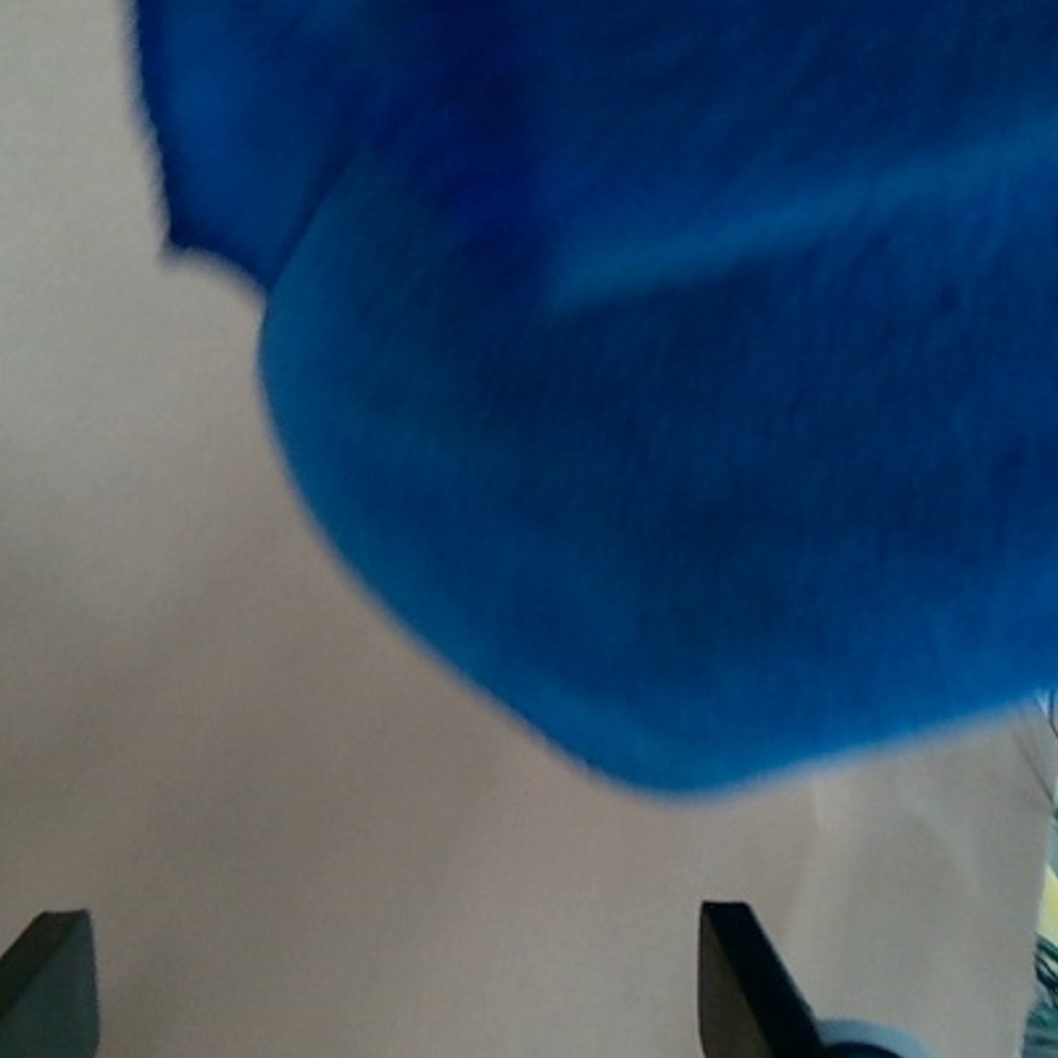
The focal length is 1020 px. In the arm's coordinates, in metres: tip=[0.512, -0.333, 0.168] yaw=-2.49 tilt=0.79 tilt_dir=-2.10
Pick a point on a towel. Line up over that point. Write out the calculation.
Towel: pixel (775, 319)
Going straight down, the gripper lands at: (13, 846)
Offset right in the image ≈ 0.006 m
Offset up in the image ≈ 0.084 m
Image right, in the arm's axes = (cos(yaw), sin(yaw)) = (cos(-2.49), sin(-2.49)) = (-0.795, -0.606)
Image up, in the arm's axes = (-sin(yaw), cos(yaw)) = (0.606, -0.795)
Move = offset right × image right + offset up × image up = 0.006 × (-0.795, -0.606) + 0.084 × (0.606, -0.795) = (0.046, -0.070) m
New position = tip + move = (0.512, -0.333) + (0.046, -0.070) = (0.558, -0.403) m
Distance to move = √(0.046² + (-0.070)²) = 0.084 m
Lined up to begin with (within 0.02 m)? 0.084 ≥ 0.02, so no
